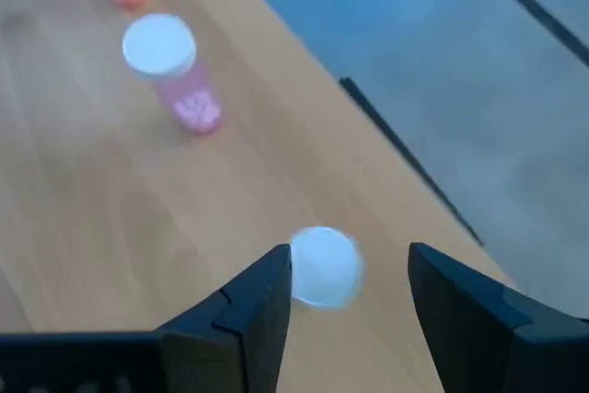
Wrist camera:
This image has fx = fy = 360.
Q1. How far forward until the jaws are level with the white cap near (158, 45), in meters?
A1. Close to 0.052 meters.

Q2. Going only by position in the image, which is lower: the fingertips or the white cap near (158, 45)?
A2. The fingertips are lower in the image.

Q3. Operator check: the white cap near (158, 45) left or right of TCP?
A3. For the white cap near (158, 45), it's left.

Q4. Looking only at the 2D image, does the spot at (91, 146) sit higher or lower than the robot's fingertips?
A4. In the 2D image, the spot at (91, 146) appears higher than the robot's fingertips.

